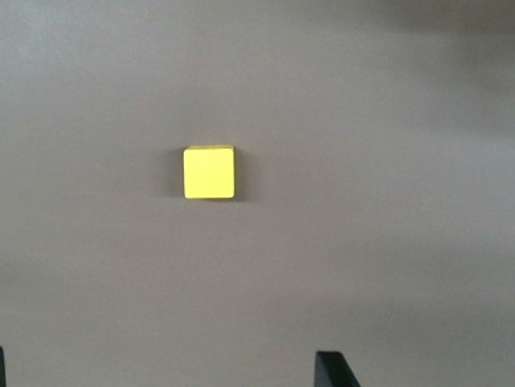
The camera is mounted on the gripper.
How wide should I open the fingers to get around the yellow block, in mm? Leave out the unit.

49

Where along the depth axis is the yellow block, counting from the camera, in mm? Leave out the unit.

531

